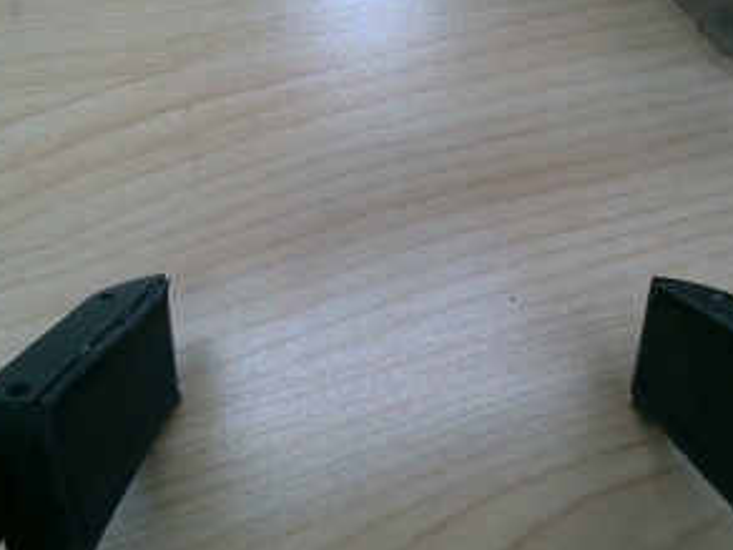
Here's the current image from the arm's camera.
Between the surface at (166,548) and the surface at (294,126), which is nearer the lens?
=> The surface at (166,548)
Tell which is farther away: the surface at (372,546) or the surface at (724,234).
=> The surface at (724,234)
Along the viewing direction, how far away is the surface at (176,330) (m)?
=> 0.105 m
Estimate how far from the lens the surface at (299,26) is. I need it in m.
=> 0.145 m
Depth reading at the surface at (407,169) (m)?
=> 0.123 m
